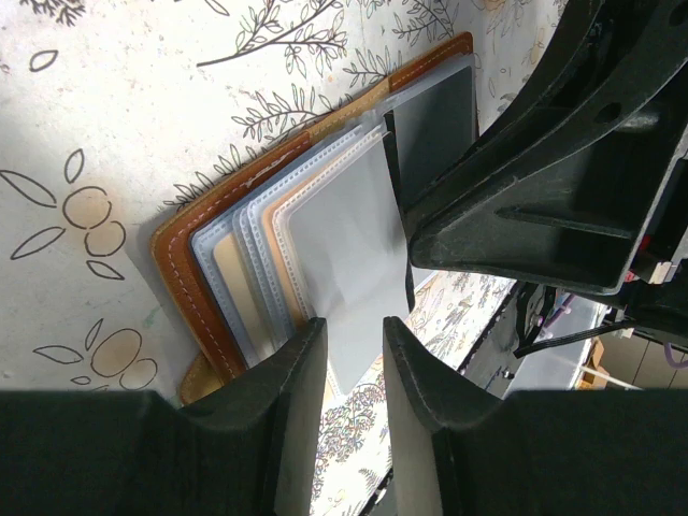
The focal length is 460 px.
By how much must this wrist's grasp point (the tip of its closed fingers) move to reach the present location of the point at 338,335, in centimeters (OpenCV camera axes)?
(-0.5, 0.8, 2.1)

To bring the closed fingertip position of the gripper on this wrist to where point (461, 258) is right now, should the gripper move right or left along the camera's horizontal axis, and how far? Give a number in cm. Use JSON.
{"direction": "right", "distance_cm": 4.0}

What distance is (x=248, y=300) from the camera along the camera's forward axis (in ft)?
0.427

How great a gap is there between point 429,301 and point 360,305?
0.272ft

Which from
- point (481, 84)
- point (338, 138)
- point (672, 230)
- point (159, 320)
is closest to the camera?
point (159, 320)

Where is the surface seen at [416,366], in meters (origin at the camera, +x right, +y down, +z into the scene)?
(0.015, 0.023, 0.097)

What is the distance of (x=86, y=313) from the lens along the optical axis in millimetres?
104

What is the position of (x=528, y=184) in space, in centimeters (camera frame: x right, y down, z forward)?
(6.5, -2.6, 15.9)

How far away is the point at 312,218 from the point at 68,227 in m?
0.063

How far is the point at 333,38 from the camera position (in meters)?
0.137

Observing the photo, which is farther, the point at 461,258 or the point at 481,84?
the point at 481,84

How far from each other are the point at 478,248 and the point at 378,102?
6.3 cm

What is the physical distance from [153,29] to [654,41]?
0.144 metres

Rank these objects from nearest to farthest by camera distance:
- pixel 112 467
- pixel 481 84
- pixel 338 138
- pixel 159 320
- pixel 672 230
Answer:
pixel 112 467 → pixel 159 320 → pixel 338 138 → pixel 672 230 → pixel 481 84

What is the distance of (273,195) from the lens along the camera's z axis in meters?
0.125

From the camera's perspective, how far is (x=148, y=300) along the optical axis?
11.6 cm

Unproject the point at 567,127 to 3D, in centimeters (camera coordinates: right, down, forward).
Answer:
(7.5, -4.4, 15.2)

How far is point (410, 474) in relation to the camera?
7.8cm

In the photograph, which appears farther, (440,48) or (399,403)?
(440,48)

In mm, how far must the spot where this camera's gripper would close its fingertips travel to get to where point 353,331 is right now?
29

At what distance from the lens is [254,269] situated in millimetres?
127

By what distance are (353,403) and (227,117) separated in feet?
0.476

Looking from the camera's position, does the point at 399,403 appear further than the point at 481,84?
No

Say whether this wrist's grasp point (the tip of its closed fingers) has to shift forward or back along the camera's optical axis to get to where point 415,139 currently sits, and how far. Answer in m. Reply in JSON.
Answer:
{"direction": "forward", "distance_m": 0.025}

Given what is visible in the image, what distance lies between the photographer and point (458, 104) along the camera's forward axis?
0.192 m

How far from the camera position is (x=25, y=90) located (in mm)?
84

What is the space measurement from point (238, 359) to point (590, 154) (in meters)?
0.136
